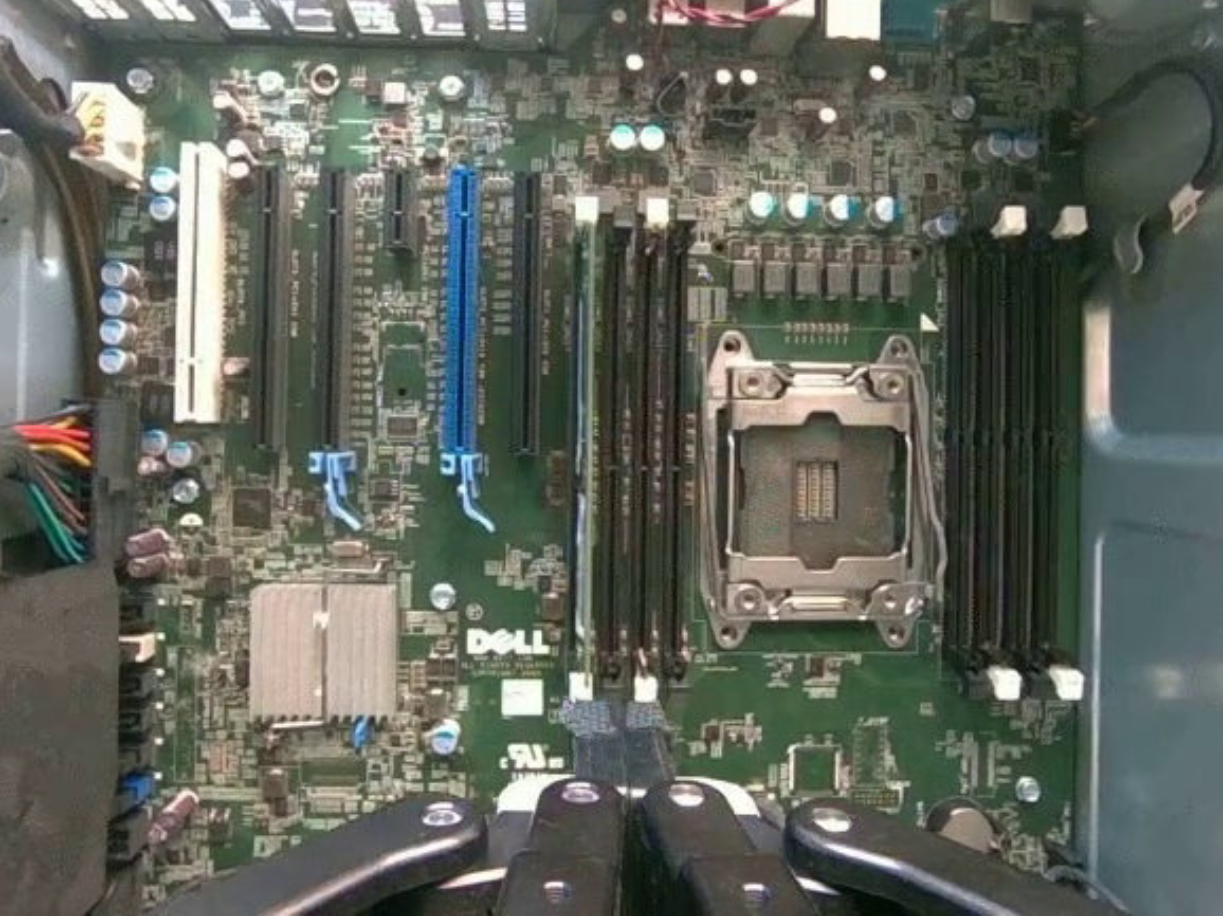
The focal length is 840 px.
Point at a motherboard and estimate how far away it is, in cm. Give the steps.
Location: (568, 386)
Opposite edges: (140, 469), (1072, 436)
Apparent size = √((1072 − 140)² + (469 − 436)²) = 933 px
Actual size ≈ 30.5 cm
Depth = focal length × actual size / apparent size = 840 × 30.5 / 933 = 27.5 cm
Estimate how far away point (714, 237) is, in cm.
27.8
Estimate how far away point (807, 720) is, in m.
0.277
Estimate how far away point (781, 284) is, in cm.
27.4
